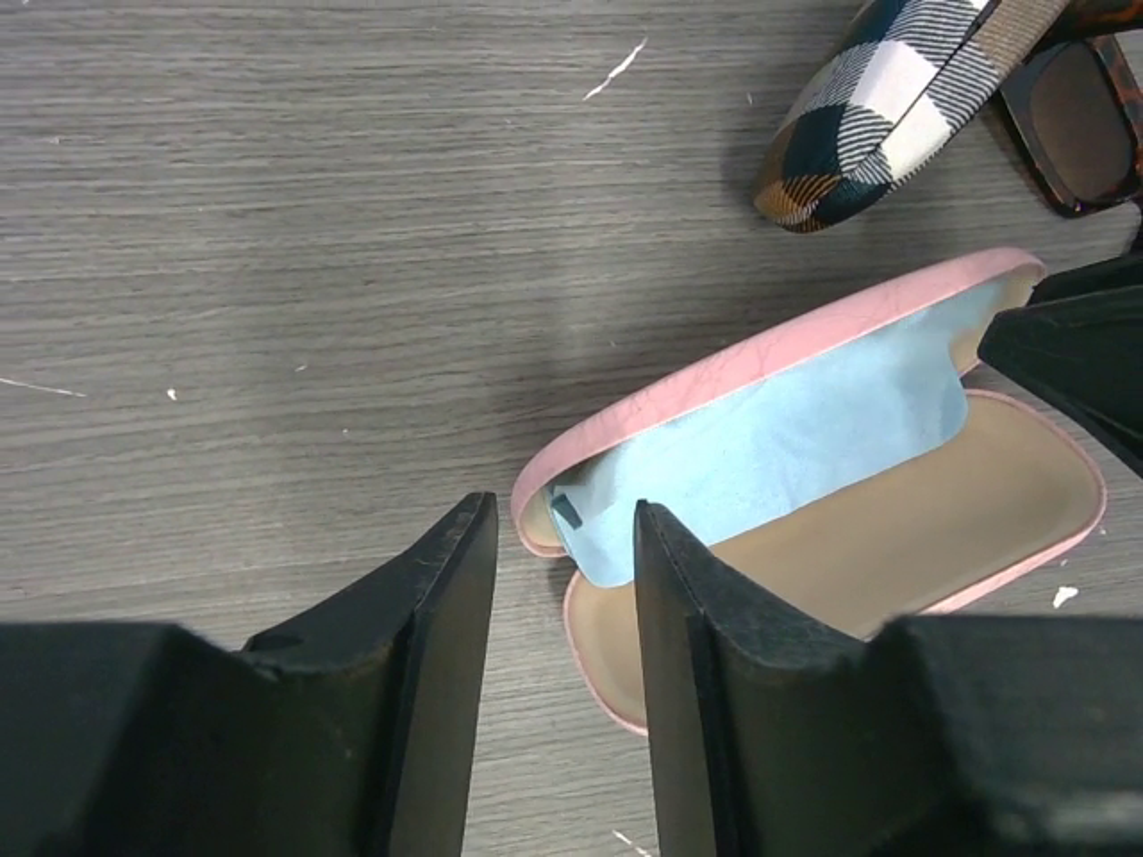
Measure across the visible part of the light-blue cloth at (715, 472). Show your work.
Actual size ≈ 13.4 cm
Edge pixels: (561, 540), (954, 368)
Apparent size = √((954 − 561)² + (540 − 368)²) = 429 px
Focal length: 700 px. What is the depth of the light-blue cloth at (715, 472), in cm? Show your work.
Depth = focal length × actual size / apparent size = 700 × 13.4 / 429 = 21.9 cm
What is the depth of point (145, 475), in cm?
20.0
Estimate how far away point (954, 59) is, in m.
0.158
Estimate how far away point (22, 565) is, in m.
0.198
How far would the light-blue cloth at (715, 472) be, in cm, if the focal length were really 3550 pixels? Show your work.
Depth = focal length × actual size / apparent size = 3550 × 13.4 / 429 = 110.9 cm
